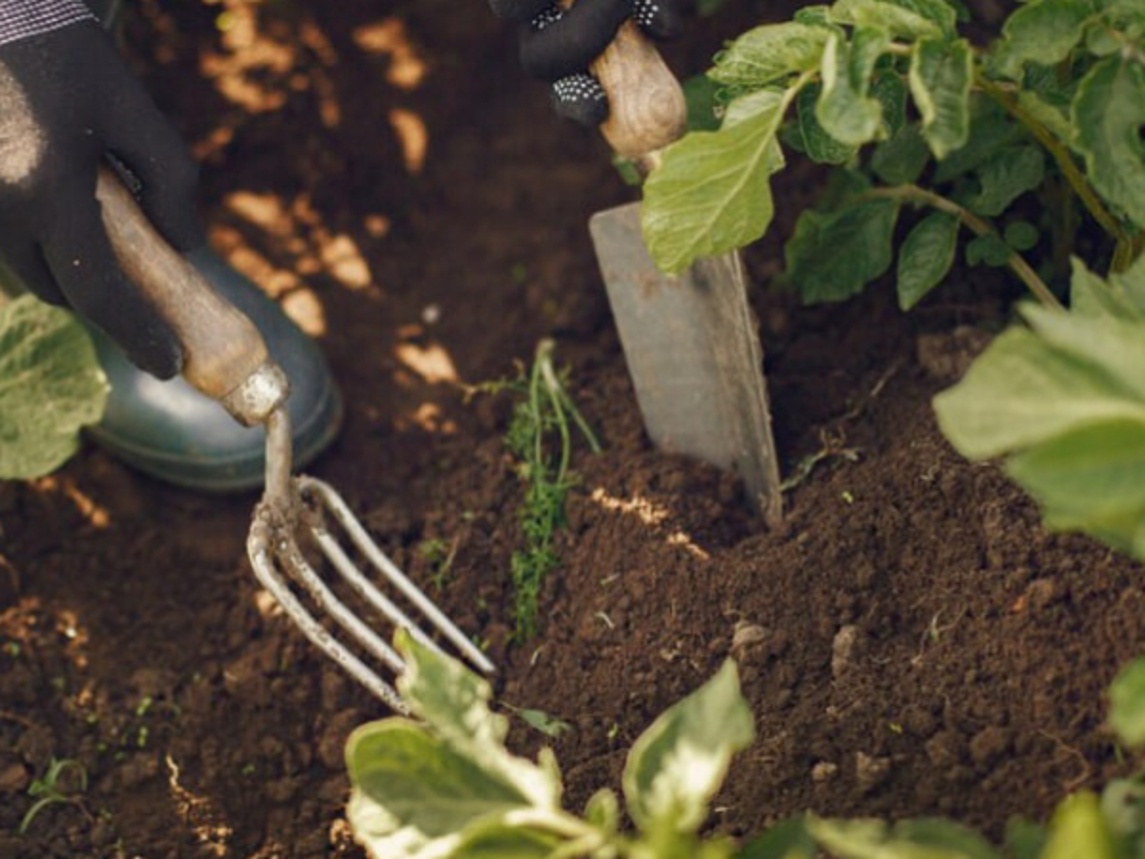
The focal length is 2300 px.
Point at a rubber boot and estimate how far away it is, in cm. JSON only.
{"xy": [193, 415], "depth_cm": 98.9}
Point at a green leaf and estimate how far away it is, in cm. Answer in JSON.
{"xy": [8, 388], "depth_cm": 95.9}
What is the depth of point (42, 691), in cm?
94.9
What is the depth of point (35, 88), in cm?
82.7
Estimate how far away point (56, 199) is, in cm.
81.4
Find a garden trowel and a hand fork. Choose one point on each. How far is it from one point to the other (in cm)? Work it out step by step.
Garden trowel: pixel (686, 304), depth ~ 90.7 cm
Hand fork: pixel (283, 497), depth ~ 87.8 cm
Gap in the image plane ~ 17.4 cm
Depth gap = 90.7 - 87.8 = 2.9 cm
Straight-line distance = sqrt(gap in the image plane**2 + depth gap**2) = sqrt(17.4**2 + 2.9**2) = 17.6 cm
